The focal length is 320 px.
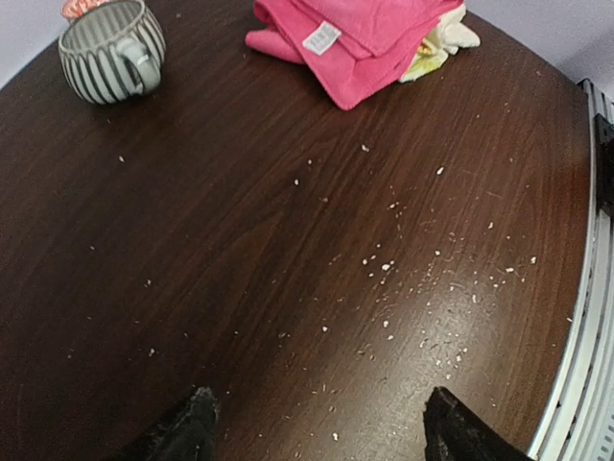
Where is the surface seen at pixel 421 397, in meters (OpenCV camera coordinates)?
(0.073, 0.107, 0.195)

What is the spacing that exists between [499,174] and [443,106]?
0.09m

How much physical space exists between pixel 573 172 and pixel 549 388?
0.814ft

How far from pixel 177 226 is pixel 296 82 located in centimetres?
17.3

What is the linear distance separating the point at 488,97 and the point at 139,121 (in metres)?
0.37

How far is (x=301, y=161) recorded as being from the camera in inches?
9.76

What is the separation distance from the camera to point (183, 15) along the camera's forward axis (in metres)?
0.31

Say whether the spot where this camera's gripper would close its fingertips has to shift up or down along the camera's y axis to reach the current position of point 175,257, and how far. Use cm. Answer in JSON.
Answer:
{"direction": "up", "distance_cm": 4.1}

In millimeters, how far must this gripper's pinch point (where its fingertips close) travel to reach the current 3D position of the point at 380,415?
121

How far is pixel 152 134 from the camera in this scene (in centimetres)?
24.3

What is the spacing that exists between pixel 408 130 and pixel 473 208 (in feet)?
0.30

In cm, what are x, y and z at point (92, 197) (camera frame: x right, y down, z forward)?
(-18.0, -3.5, 21.8)

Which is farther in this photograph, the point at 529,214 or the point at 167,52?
the point at 167,52

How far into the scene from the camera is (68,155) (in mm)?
228

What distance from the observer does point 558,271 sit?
242 millimetres

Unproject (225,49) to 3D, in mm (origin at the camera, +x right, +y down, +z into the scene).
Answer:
(-94, -200, 290)

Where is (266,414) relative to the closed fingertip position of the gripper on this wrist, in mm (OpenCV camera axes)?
(-32, 56, 88)

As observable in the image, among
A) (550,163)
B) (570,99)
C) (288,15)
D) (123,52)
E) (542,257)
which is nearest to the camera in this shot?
(123,52)

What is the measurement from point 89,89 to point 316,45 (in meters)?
0.21

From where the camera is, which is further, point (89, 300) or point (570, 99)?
point (570, 99)

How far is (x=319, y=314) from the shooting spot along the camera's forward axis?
8.20 inches

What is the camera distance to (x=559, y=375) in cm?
20.7

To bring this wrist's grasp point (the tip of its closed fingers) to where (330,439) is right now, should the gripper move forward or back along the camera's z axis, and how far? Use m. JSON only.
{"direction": "forward", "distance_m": 0.086}

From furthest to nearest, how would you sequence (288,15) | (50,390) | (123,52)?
(288,15), (123,52), (50,390)

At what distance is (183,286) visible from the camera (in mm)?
204

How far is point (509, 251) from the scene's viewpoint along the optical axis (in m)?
0.24

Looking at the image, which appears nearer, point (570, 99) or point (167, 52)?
point (167, 52)
